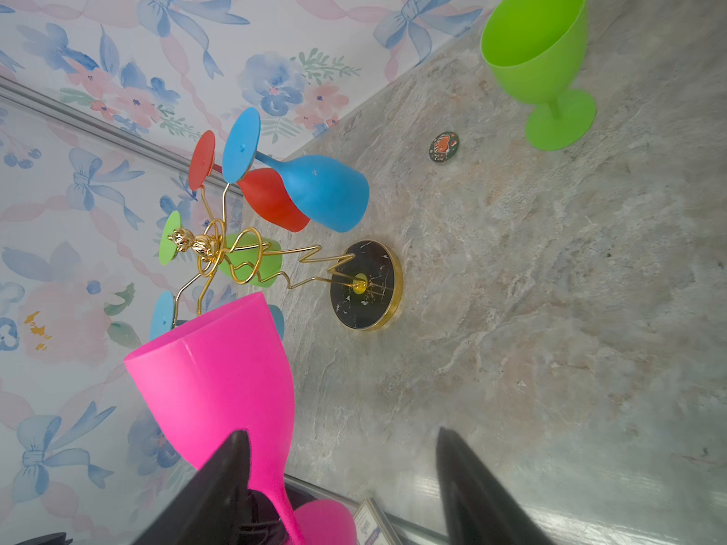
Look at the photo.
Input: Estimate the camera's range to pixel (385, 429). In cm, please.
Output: approximately 49.0 cm
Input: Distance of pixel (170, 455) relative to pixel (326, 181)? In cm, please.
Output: approximately 77.3 cm
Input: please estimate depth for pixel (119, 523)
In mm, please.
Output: approximately 631 mm
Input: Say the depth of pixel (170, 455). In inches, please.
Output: approximately 28.5 in
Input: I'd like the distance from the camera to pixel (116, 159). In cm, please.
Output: approximately 73.9 cm
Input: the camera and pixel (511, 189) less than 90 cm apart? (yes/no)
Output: yes
